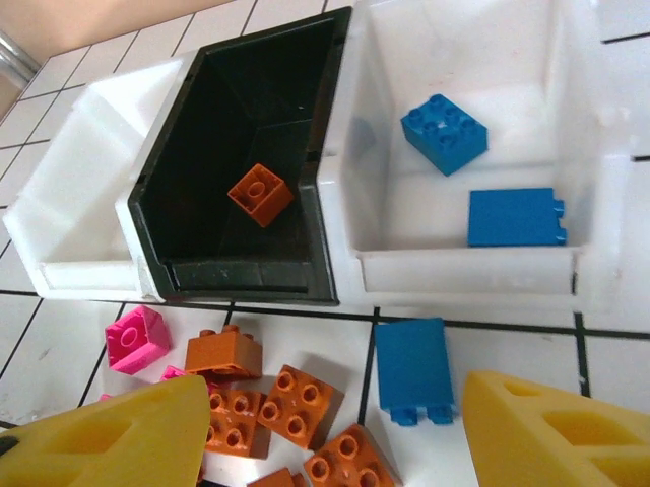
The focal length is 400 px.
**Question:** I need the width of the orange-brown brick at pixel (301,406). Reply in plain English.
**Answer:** The physical width of the orange-brown brick at pixel (301,406) comes out to 3.5 cm.

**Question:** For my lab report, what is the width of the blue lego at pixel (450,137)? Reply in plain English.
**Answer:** Width-wise, the blue lego at pixel (450,137) comes in at 4.8 cm.

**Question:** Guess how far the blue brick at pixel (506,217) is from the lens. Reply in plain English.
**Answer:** Relative to the camera, the blue brick at pixel (506,217) sits at a depth of 19.0 cm.

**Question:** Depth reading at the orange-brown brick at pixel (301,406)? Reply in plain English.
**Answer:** Looking through the camera, the orange-brown brick at pixel (301,406) is about 19.8 cm away.

